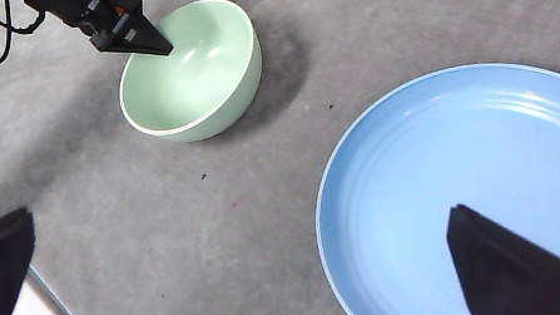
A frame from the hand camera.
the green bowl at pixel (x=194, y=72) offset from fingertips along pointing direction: 15.5 inches.
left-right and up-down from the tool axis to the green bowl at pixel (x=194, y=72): 1.7 inches to the left and 4.1 inches down.
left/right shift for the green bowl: 1.7 inches to the left.
